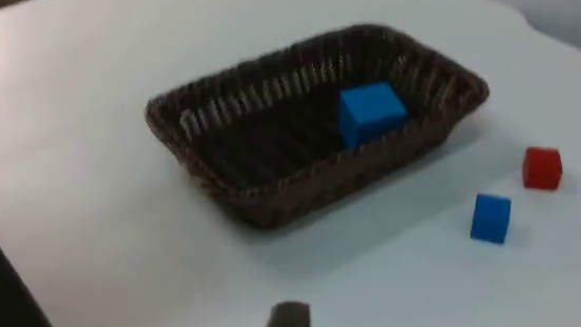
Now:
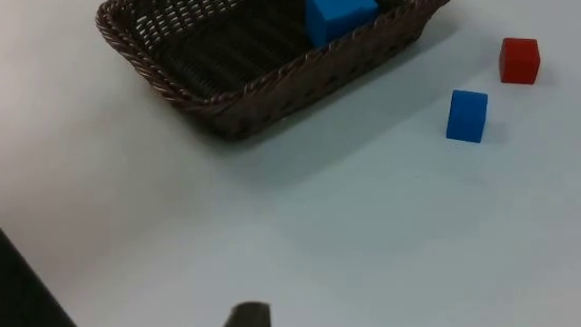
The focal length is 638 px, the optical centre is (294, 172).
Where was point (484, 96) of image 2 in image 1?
[508, 200]
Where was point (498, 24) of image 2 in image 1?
[522, 132]
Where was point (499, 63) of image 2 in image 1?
[522, 170]
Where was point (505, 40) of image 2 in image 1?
[529, 148]
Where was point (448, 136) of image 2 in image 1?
[471, 235]
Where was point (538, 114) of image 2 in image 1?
[560, 220]
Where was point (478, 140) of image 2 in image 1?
[501, 241]
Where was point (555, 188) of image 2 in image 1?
[577, 294]
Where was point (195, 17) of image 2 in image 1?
[235, 114]
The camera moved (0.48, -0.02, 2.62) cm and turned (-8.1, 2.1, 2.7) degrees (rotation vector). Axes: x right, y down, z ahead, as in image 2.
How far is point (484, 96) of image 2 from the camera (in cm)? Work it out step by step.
Match in image 1: (508, 200)
Lens distortion: small
With the camera's turn undone = (508, 200) rotated by (8.1, -2.1, -2.7) degrees = (482, 100)
Shift in y = 100 - 96 = 4 px, too small to triangulate
Depth ≈ 52.6 cm
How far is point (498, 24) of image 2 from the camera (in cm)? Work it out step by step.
Match in image 1: (522, 132)
Lens distortion: small
With the camera's turn undone = (522, 132) rotated by (8.1, -2.1, -2.7) degrees = (496, 31)
Shift in y = 31 - 24 = 7 px, too small to triangulate
Depth ≈ 63.8 cm
